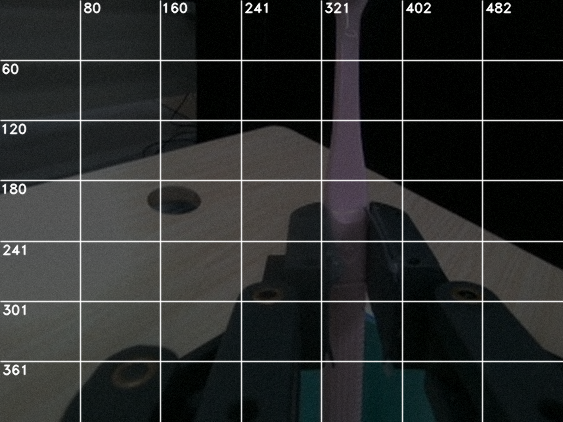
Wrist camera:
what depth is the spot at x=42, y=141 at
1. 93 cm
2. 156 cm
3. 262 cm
2
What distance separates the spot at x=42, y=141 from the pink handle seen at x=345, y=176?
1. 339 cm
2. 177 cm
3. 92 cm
2
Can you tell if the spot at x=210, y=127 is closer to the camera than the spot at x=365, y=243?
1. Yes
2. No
2
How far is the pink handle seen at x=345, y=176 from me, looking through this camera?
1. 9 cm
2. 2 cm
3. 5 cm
1
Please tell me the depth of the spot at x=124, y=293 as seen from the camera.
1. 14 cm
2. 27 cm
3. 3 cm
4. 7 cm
2
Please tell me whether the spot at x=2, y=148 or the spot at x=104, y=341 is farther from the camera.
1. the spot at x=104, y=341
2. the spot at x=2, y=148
2
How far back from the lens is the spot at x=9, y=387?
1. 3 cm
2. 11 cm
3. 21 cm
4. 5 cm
3
